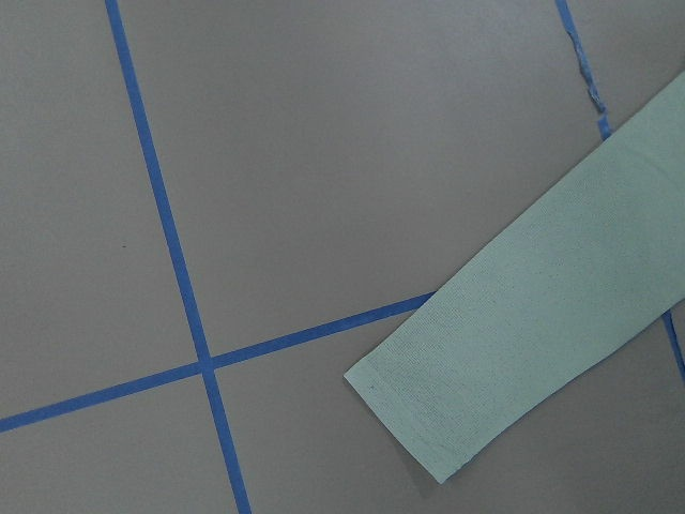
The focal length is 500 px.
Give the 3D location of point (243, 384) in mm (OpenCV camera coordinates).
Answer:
(-83, 104, 413)

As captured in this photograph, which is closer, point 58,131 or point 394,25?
point 58,131

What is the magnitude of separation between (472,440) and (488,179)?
22.8 cm

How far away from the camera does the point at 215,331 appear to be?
0.415m

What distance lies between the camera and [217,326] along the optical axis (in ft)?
1.365

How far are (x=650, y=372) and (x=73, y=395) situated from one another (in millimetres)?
494

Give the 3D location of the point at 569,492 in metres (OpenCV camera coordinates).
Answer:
(0.195, 0.200, 0.427)

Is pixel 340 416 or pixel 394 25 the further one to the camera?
pixel 394 25

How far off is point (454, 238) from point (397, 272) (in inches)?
2.35

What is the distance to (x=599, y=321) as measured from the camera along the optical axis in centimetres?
44.3

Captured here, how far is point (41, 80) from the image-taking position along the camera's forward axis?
423 mm

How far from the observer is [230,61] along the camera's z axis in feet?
1.437

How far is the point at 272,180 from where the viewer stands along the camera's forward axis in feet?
1.415

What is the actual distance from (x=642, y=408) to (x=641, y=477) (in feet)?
0.193

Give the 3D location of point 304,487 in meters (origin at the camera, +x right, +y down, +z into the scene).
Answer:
(-0.032, 0.187, 0.409)

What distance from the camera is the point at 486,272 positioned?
438 millimetres

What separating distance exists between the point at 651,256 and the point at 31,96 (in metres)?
0.563

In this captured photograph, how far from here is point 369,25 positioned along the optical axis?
1.484 feet

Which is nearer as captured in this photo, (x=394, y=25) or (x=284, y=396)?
(x=284, y=396)

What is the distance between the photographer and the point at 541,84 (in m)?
0.461

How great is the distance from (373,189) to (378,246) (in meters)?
0.051
